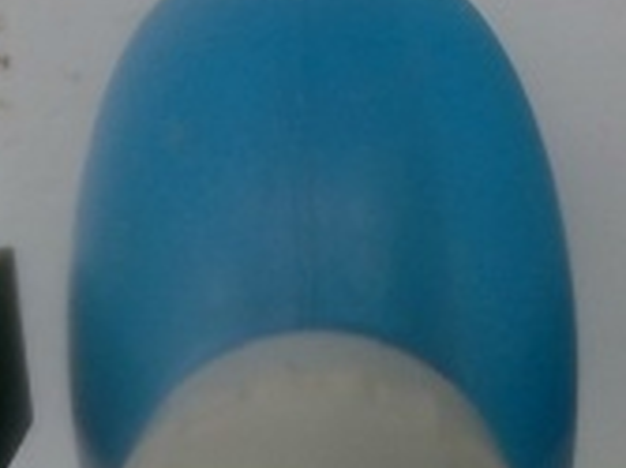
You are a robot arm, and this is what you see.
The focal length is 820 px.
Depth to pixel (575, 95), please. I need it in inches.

Estimated at 9.1 in.

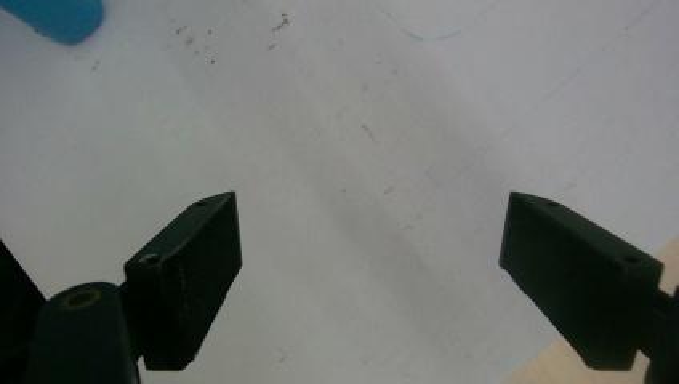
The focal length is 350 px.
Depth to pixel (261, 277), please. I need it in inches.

Estimated at 9.0 in.

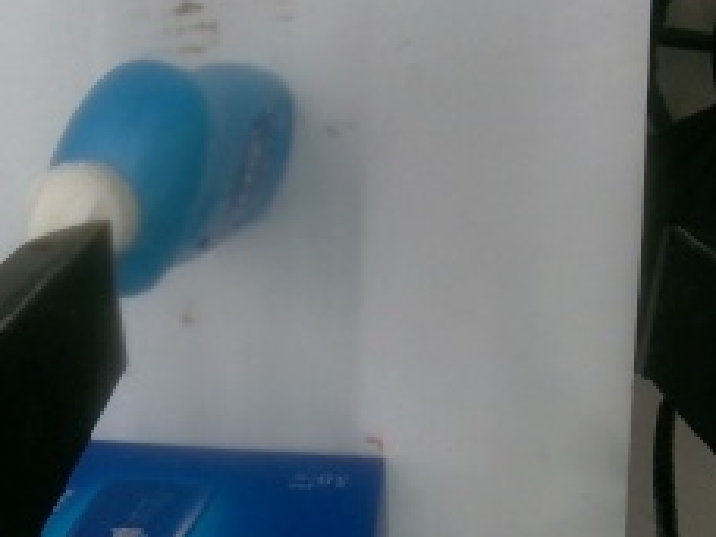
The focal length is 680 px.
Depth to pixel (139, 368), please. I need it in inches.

Estimated at 16.8 in.

